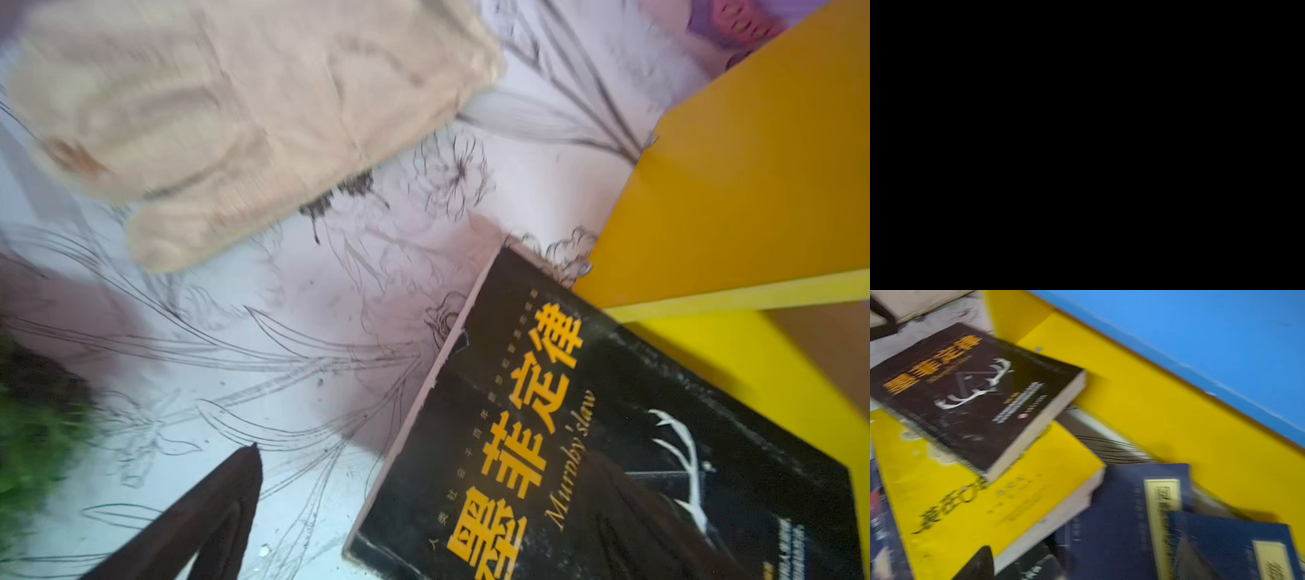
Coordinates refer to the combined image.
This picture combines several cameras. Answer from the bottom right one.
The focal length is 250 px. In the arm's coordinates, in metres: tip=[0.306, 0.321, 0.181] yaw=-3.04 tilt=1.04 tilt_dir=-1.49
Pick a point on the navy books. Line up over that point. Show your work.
Navy books: at (1125, 548)
Going straight down, the gripper lands at: (1077, 577)
Error right in the image ≈ 0.041 m
Error up in the image ≈ 0.020 m
Image right, in the arm's axes = (cos(yaw), sin(yaw)) = (cos(-3.04), sin(-3.04)) = (-0.995, -0.101)
Image up, in the arm's axes = (-sin(yaw), cos(yaw)) = (0.101, -0.995)
Move = error right × image right + error up × image up = 0.041 × (-0.995, -0.101) + 0.020 × (0.101, -0.995) = (-0.039, -0.024) m
Goal = tip + move = (0.306, 0.321) + (-0.039, -0.024) = (0.267, 0.297) m
Length of the move = √((-0.039)² + (-0.024)²) = 0.046 m
Lined up before the move (within 0.02 m)? 0.046 ≥ 0.02, so no
